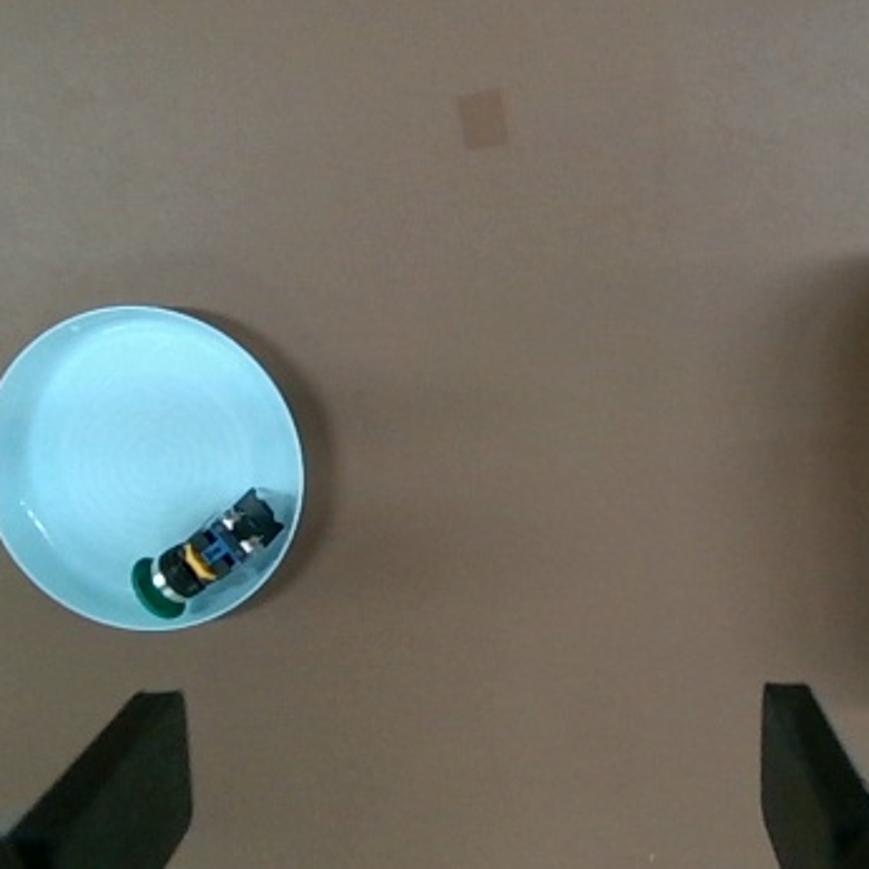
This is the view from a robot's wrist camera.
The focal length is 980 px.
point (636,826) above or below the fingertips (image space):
Below.
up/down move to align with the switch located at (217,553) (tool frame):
Down by 8.4 cm.
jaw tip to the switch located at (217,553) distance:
39.7 cm.
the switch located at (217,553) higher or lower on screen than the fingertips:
Higher.
